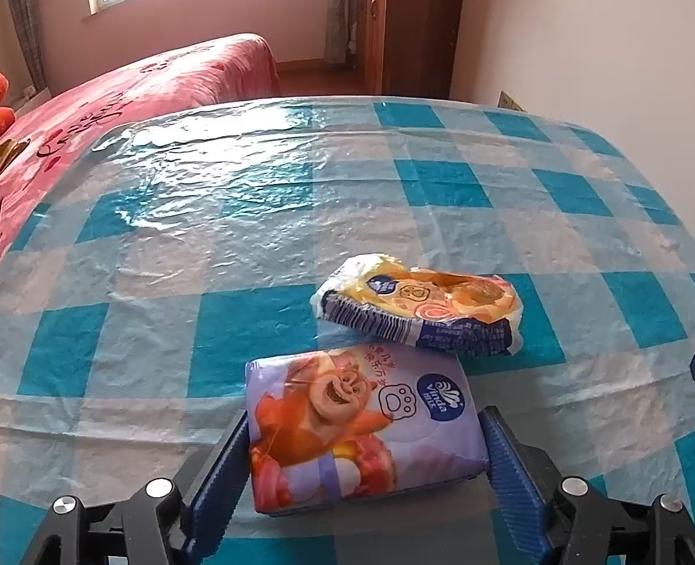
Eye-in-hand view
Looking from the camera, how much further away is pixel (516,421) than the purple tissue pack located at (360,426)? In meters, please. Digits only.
0.026
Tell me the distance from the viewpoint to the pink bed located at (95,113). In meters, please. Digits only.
0.719
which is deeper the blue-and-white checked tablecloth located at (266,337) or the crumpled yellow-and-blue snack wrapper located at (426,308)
blue-and-white checked tablecloth
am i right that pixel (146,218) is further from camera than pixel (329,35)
No
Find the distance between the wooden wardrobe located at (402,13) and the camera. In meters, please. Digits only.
1.138
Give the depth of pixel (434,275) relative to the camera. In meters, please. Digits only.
0.145
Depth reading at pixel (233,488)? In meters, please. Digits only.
0.086
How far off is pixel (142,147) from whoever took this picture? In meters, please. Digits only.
0.280
